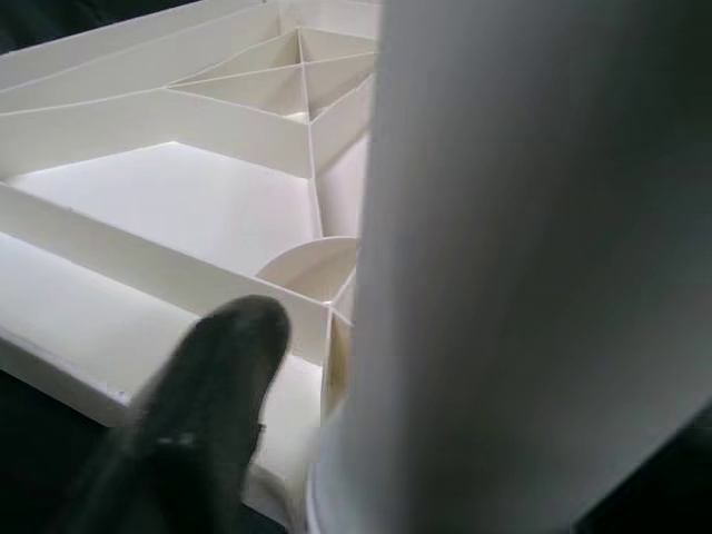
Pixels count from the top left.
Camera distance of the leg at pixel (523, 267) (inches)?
Close to 2.2 in.

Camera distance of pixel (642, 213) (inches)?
Close to 2.3 in.

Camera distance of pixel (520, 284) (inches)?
Close to 2.4 in.

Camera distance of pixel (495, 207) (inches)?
Close to 2.2 in.

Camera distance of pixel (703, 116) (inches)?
Close to 2.2 in.

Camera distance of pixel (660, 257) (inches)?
Close to 2.5 in.

